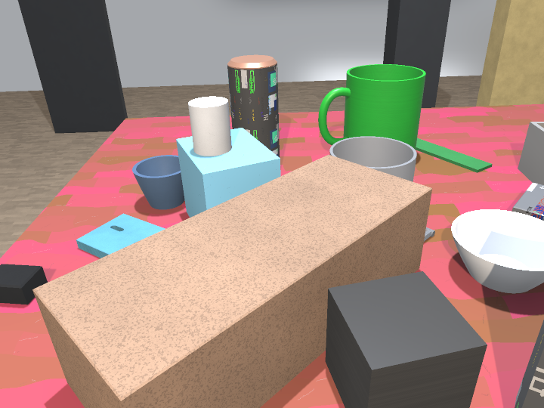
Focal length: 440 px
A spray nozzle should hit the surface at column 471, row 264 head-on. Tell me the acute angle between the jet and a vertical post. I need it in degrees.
62

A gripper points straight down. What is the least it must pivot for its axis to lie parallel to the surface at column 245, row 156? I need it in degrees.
90

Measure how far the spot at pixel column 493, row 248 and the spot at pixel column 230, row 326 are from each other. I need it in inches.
10.3

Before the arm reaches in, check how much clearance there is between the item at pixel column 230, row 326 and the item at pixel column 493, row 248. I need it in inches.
0.8

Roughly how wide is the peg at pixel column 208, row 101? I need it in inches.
1.3

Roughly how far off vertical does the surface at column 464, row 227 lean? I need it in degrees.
25

